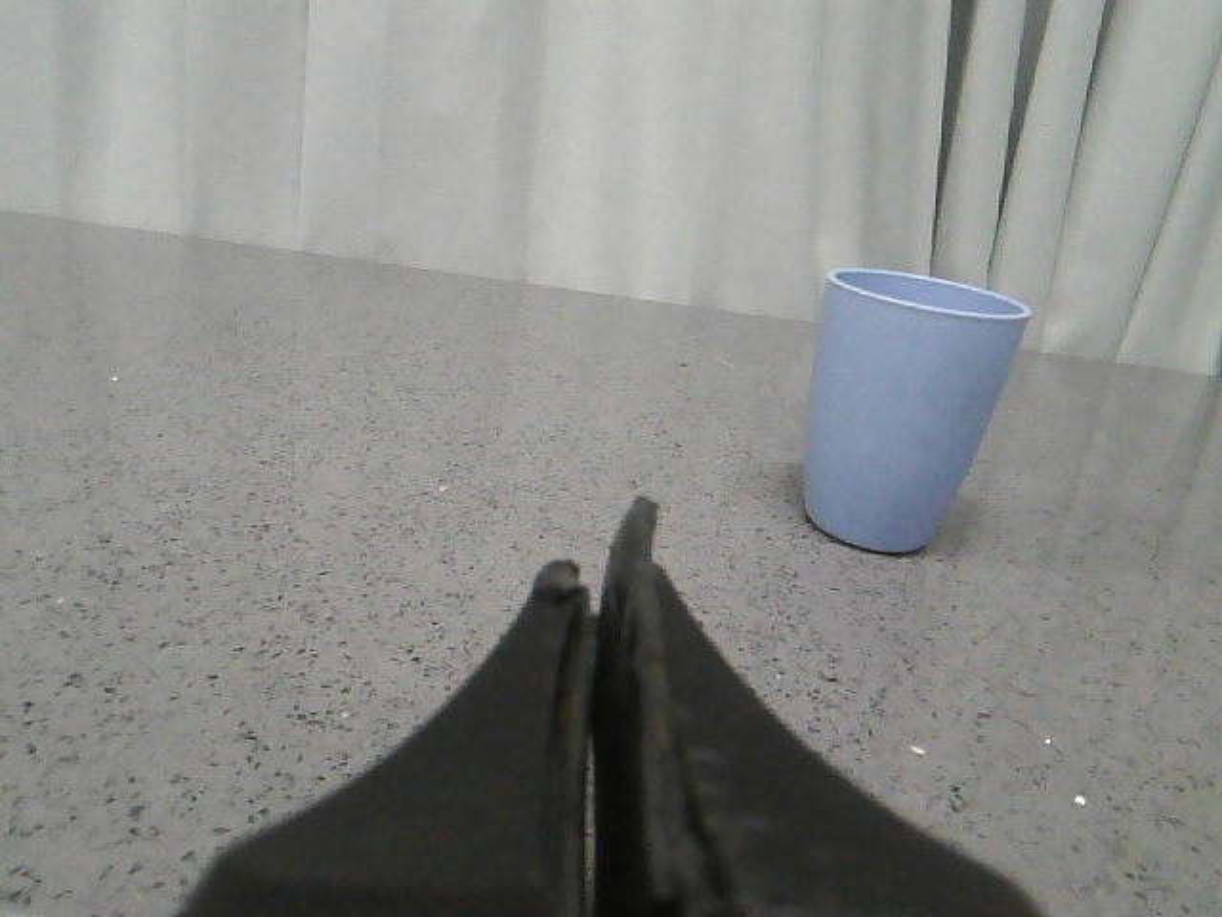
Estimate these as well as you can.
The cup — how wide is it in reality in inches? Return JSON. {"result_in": 2.7}
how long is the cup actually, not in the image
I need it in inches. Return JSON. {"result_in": 4.8}
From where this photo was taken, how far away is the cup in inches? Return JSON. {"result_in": 13.7}
